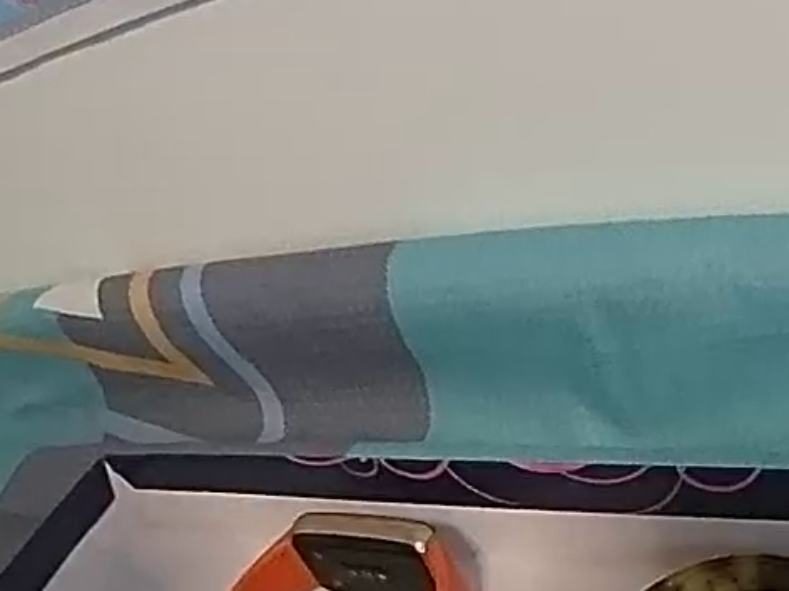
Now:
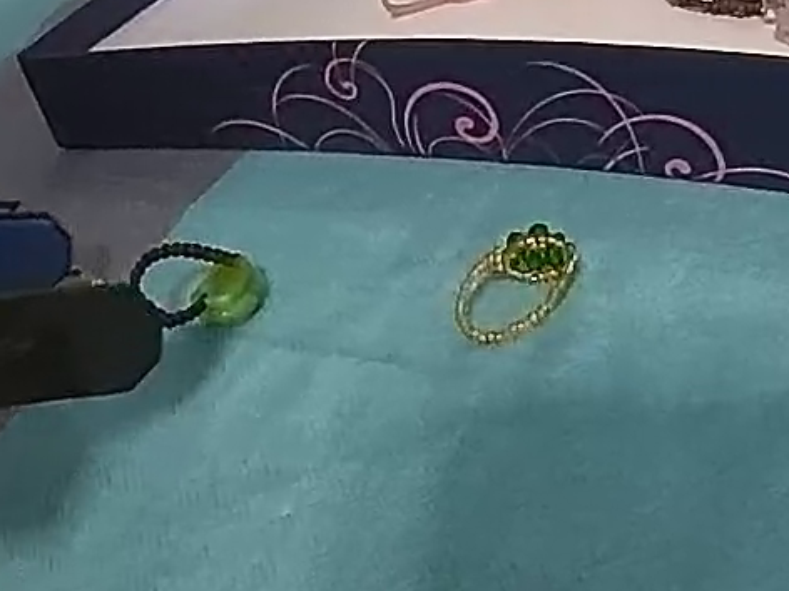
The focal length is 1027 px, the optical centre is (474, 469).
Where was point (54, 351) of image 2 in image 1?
moved
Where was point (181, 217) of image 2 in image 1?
out of view
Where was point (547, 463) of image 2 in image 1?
out of view
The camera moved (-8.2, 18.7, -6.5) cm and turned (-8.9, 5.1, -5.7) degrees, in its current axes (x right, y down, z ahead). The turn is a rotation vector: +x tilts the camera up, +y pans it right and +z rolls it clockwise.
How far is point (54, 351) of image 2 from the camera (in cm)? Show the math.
Same point in image 1: it moved, so can't triangulate
Estimated depth ≈ 15.0 cm
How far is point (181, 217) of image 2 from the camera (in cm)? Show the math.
Same point in image 1: out of view, so can't triangulate
Estimated depth ≈ 23.7 cm
